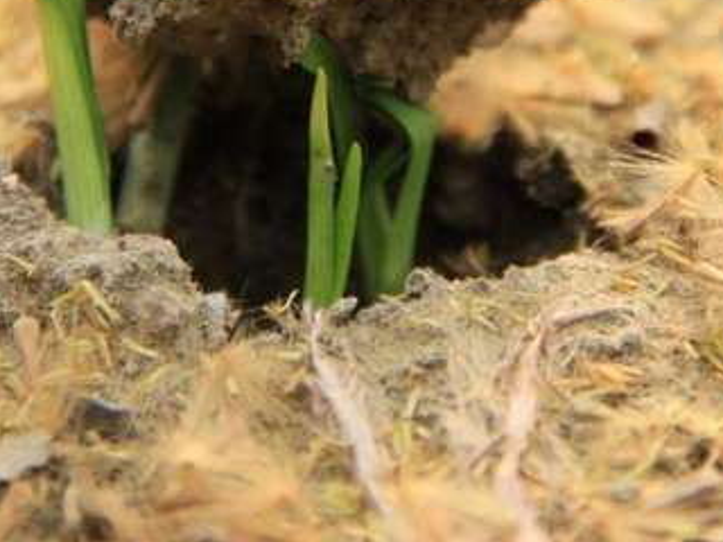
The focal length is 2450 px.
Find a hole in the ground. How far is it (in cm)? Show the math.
Pixel: (272, 197)
Opposite edges: (19, 170), (584, 211)
Apparent span = √((584 - 19)² + (211 - 170)²) = 566 px
Real span ≈ 7.5 cm
Distance from the camera = focal length · real span / apparent span = 2450 · 7.5 / 566 = 32.5 cm
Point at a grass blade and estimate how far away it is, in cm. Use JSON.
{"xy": [71, 98], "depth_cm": 29.7}
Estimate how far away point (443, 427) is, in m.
0.266
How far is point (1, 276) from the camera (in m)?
0.280
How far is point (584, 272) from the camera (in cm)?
28.8
